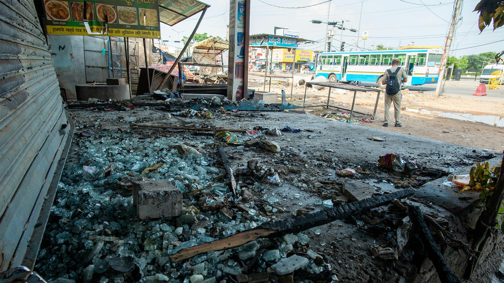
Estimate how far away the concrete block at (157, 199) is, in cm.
177.2
